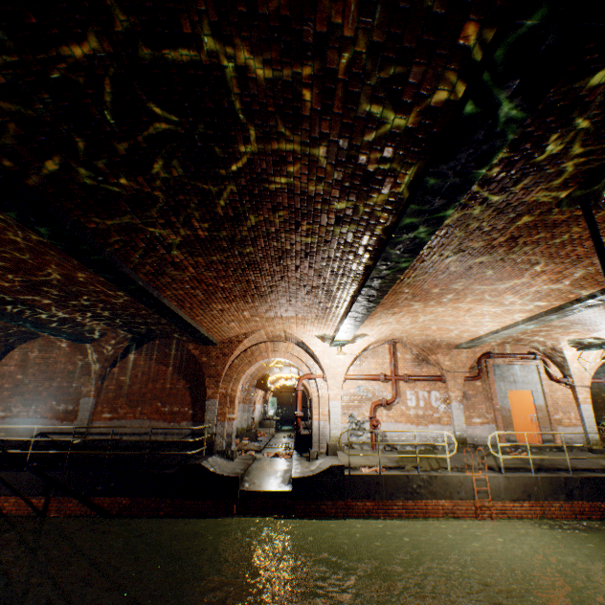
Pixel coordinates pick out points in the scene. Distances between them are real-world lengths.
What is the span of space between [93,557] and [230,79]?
12.7 meters

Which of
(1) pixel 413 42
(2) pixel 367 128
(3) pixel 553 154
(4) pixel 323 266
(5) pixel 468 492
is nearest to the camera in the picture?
(1) pixel 413 42

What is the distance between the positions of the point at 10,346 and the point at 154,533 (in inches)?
393

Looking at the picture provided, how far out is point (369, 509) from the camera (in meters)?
9.57

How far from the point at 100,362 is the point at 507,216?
14365 millimetres

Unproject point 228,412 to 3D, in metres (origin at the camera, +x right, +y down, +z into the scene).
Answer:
(-3.04, 4.49, 12.57)

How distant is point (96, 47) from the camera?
2.45 metres

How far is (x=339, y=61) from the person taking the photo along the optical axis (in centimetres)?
245

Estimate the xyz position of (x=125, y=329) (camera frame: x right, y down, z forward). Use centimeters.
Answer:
(-672, 104, 1167)

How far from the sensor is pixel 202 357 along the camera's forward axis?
41.1 ft

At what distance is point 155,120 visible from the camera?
309 centimetres

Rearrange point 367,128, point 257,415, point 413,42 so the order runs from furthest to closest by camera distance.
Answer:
point 257,415, point 367,128, point 413,42

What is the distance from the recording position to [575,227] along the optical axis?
4.82m

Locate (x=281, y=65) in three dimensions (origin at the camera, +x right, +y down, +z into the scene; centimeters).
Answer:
(-17, -198, 256)

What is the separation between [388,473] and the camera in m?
9.99

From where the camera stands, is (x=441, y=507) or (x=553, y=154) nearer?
(x=553, y=154)

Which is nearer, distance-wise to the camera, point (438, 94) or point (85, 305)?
point (438, 94)

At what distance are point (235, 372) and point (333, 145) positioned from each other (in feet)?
36.7

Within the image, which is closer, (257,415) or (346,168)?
(346,168)

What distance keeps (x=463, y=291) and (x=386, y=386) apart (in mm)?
6615

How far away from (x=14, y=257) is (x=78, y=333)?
612cm

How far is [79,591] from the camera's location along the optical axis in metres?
8.81

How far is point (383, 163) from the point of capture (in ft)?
10.8
